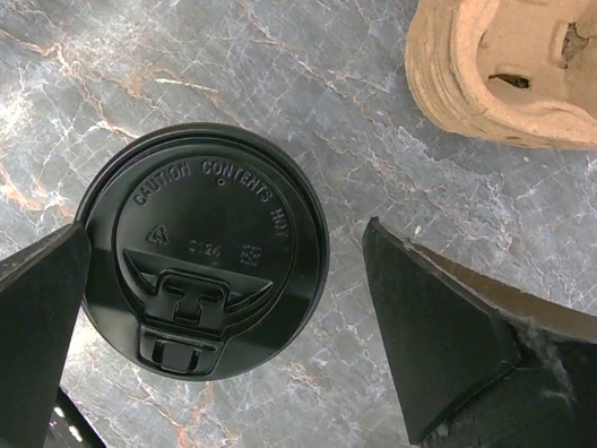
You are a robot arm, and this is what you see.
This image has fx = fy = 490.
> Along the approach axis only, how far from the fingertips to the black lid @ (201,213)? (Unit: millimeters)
about 11 mm
